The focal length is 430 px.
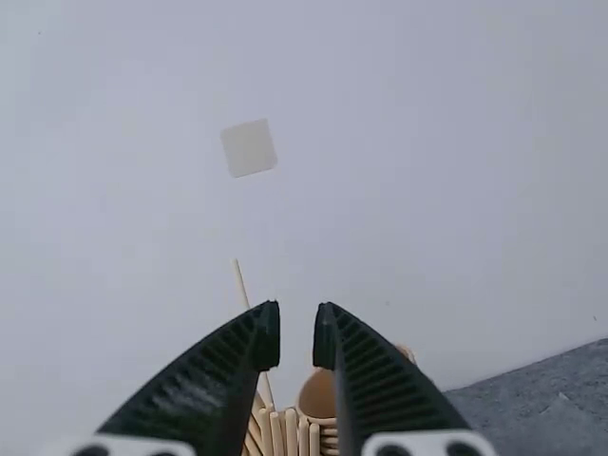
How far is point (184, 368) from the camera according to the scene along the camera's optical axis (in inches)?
3.76

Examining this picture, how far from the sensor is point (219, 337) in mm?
108

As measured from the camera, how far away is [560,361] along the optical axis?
509 mm

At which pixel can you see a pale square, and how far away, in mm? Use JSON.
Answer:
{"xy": [249, 147], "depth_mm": 498}

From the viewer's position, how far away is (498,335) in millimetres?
527

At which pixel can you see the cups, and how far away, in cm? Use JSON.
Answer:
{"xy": [317, 394], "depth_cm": 27.3}

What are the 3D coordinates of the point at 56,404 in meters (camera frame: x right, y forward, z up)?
(-0.325, 0.540, -0.221)

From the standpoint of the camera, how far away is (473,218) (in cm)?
50.9

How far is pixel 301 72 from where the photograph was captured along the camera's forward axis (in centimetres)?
48.6

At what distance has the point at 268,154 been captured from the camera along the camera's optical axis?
19.65 inches

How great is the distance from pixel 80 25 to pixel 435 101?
40.6 centimetres

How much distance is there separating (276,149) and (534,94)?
0.300m

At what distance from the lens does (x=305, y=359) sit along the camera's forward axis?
0.533 metres

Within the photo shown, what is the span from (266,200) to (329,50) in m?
0.184

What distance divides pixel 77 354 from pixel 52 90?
1.036ft

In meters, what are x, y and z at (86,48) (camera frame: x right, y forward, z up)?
(-0.254, 0.480, 0.201)
